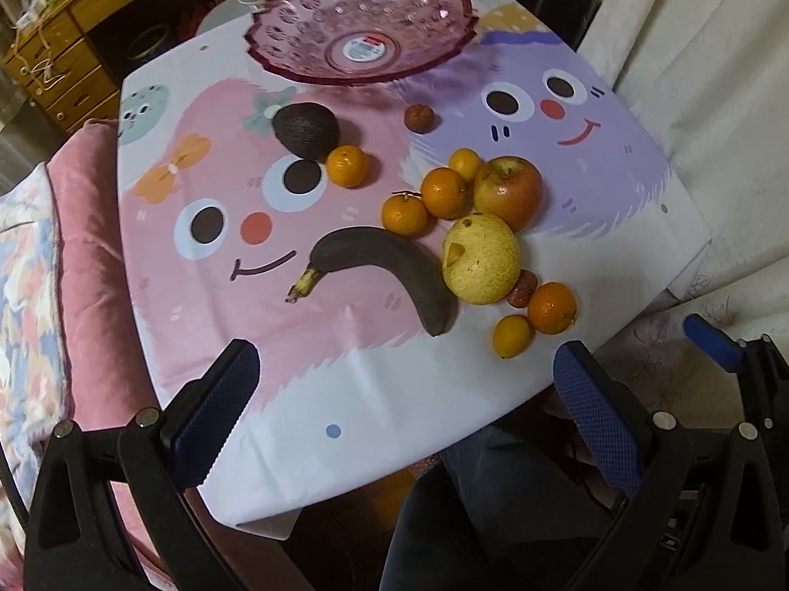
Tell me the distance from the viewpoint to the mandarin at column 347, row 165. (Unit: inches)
12.2 inches
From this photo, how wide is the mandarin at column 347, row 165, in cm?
4.3 centimeters
